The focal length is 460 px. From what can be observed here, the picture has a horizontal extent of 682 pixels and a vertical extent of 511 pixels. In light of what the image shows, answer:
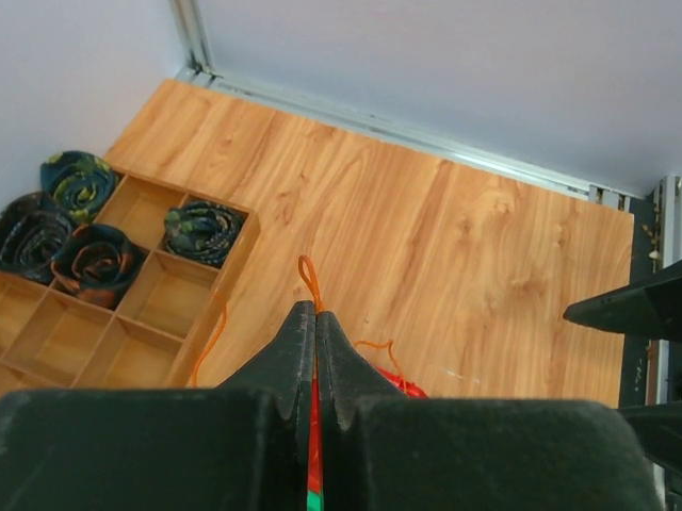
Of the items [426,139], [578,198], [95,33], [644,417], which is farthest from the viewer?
[426,139]

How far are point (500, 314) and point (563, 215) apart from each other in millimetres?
175

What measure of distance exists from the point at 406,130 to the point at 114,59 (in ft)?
1.391

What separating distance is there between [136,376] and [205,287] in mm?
122

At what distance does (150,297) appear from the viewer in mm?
526

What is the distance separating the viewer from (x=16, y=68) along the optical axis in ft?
1.517

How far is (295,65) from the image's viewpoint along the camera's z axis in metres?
0.707

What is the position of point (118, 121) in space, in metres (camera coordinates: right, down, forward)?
(-0.318, -0.191, 0.640)

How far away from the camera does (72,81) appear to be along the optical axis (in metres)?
0.537

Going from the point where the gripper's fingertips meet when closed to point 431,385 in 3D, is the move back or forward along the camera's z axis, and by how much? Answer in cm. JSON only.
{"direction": "forward", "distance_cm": 35.0}

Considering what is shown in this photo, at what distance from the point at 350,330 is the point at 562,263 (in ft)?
0.913

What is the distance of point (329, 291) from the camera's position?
54.7 cm

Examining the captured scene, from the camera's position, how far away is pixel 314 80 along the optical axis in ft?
2.361

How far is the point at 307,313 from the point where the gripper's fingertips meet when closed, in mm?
12

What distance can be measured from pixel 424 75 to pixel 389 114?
0.095 metres

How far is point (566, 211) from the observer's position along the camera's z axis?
0.617 metres

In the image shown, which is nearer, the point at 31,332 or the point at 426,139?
the point at 31,332

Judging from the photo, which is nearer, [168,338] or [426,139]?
[168,338]

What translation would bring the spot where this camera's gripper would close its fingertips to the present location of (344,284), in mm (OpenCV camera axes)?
(12, 15, 403)

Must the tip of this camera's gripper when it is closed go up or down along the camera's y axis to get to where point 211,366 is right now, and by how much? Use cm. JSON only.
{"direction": "down", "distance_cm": 10.2}

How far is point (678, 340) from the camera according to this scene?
0.984 feet

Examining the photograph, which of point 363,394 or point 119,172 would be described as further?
point 119,172

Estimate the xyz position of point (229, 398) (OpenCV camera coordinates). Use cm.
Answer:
(-0.9, 1.1, 3.5)

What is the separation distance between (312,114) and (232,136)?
13.0 cm

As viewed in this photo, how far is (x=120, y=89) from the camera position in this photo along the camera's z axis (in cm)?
62.2

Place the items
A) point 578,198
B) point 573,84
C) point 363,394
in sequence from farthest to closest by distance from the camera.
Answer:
point 578,198, point 573,84, point 363,394

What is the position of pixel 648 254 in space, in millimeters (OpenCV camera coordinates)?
(395, -1, 608)
